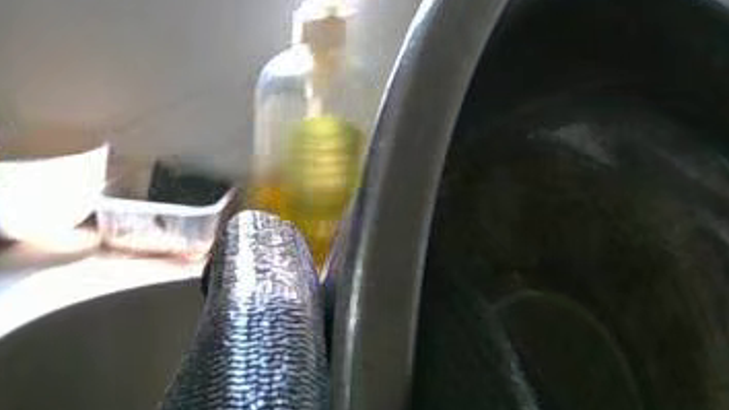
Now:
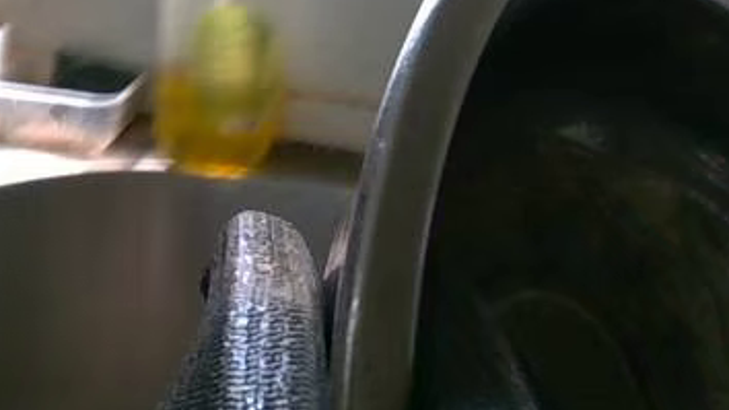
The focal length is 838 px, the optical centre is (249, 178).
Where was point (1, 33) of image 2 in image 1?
[102, 151]
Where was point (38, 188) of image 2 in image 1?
[143, 294]
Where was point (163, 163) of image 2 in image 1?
hidden
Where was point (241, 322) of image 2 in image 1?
on the gripper
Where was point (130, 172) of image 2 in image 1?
hidden
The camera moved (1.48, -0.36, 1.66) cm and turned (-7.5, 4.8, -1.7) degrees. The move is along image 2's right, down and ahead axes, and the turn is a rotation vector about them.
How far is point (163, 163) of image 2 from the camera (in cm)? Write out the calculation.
Match in image 1: hidden, so can't triangulate
Estimated depth ≈ 48.1 cm
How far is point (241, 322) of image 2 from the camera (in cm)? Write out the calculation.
Match in image 1: it moves with the camera, so can't triangulate
Estimated depth ≈ 7.1 cm
